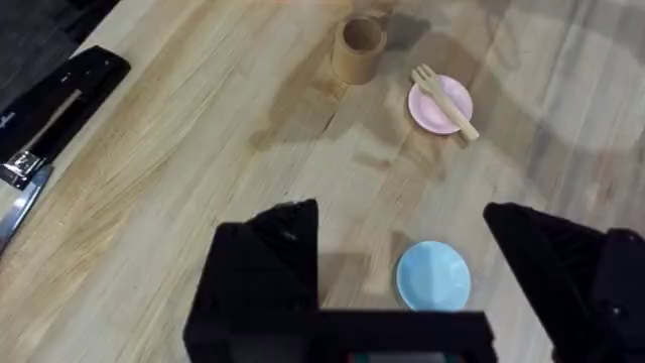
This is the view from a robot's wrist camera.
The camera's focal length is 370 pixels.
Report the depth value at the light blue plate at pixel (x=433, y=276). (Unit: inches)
15.6 inches
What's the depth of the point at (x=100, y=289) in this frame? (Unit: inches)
14.8 inches
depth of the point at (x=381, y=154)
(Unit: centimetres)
43.6 centimetres
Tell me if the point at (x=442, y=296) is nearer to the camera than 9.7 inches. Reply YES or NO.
NO
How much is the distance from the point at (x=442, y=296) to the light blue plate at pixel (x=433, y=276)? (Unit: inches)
0.9 inches
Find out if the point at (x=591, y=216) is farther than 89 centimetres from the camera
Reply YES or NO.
NO
